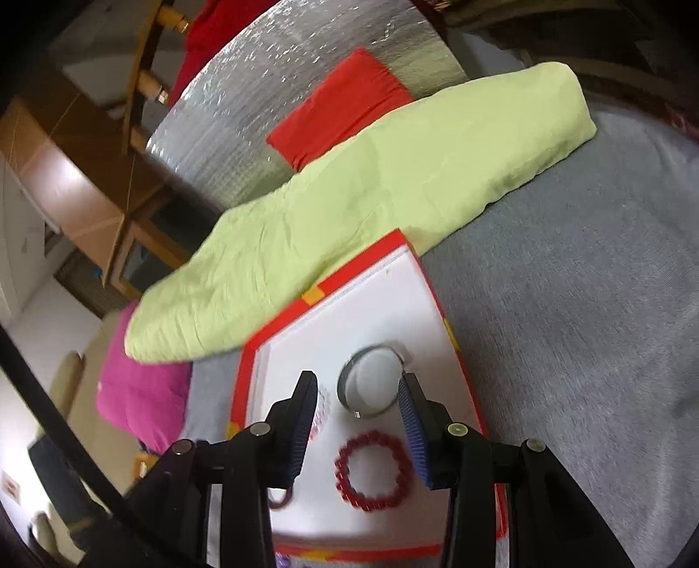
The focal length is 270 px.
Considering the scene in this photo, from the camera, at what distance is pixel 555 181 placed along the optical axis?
19.9 cm

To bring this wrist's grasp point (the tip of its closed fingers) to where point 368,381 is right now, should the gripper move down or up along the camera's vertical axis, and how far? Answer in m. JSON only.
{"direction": "down", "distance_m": 0.025}

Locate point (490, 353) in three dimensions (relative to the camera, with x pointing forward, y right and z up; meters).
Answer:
(0.167, 0.094, -0.032)

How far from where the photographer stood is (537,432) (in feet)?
0.383

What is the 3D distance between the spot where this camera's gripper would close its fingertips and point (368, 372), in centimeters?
9.4

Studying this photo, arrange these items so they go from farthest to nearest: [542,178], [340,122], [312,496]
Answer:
[340,122]
[542,178]
[312,496]

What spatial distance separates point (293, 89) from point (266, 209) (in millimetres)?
439

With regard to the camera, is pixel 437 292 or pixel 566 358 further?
pixel 437 292

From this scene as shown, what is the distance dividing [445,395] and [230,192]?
97.0 cm

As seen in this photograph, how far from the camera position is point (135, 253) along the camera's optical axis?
29.01 inches

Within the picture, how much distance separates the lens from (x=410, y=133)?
27.0 centimetres

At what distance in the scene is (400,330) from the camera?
226 mm

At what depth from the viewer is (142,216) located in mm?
666

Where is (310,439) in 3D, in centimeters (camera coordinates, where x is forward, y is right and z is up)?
(21.8, -3.9, -11.8)

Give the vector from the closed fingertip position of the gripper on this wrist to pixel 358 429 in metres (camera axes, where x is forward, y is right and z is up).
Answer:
(0.066, 0.003, -0.059)

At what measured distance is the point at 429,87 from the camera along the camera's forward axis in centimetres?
54.7

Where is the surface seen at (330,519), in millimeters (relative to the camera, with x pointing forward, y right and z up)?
(159, -18, -164)

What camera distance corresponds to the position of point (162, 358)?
0.417 meters

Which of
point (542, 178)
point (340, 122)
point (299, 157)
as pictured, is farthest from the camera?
point (299, 157)

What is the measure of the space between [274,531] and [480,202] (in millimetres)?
376

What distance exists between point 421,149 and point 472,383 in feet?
0.815

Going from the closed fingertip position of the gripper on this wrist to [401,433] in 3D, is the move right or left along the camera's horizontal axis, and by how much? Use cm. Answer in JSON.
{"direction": "right", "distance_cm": 3.2}

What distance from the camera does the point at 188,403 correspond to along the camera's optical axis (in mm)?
460

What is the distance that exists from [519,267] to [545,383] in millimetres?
98

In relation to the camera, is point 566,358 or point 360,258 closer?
point 566,358

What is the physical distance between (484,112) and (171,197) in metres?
1.035

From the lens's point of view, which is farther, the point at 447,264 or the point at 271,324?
the point at 271,324
